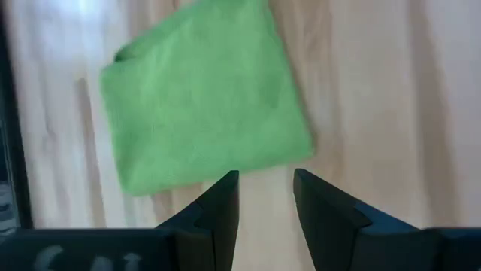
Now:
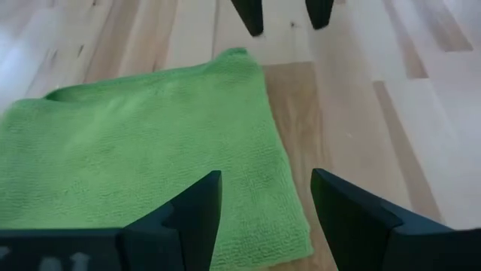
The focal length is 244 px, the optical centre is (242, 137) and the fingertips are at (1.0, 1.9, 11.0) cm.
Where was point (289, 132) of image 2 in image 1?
[296, 44]
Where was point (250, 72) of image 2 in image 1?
out of view
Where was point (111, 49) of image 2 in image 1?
out of view
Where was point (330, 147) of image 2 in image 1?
[337, 54]
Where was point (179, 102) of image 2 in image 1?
[198, 40]
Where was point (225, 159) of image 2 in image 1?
[241, 87]
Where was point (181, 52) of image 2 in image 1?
out of view
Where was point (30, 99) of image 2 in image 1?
[108, 66]
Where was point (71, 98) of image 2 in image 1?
[130, 55]
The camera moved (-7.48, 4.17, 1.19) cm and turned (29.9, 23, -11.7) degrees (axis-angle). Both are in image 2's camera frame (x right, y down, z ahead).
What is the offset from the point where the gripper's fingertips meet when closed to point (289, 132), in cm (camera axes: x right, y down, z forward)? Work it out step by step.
In image 1: (296, 44)
Lens distortion: small
Corrected for the turn = (296, 44) rotated by (-29.9, -23, 11.7) degrees = (199, 179)
Parallax in x = 199 − 289 = -90 px
Pixels from centre = 199 − 242 = -43 px
Depth = (focal length × move right − pixels from centre × move ahead) ÷ parallax = (244 × (-7.48) − (-43) × 1.19) ÷ (-90) = (-1825.12 − (-51.17)) ÷ (-90) = -1773.95 ÷ (-90) = 19.7 cm
Right of the camera = (x − centre x) × depth ÷ focal length = (289 − 242) × 19.7 ÷ 244 = 3.8 cm
Down from the camera = (y − centre y) × depth ÷ focal length = (132 − 137) × 19.7 ÷ 244 = -0.4 cm
Offset = (right, down, depth) − fingertips = (3.8, -0.4, 19.7) − (1.0, 1.9, 11.0) = (2.8, -2.3, 8.7) cm
Is that point where the fingertips would close? no
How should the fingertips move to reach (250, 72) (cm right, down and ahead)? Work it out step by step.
In image 1: out of view, so can't triangulate
Estimated depth ≈ 21.4 cm
Right of the camera = (x − centre x) × depth ÷ focal length = (250 − 242) × 21.4 ÷ 244 = 0.7 cm
Down from the camera = (y − centre y) × depth ÷ focal length = (72 − 137) × 21.4 ÷ 244 = -5.7 cm
Offset = (right, down, depth) − fingertips = (0.7, -5.7, 21.4) − (1.0, 1.9, 11.0) = (-0.3, -7.6, 10.4) cm
Is that point where the fingertips would close? no
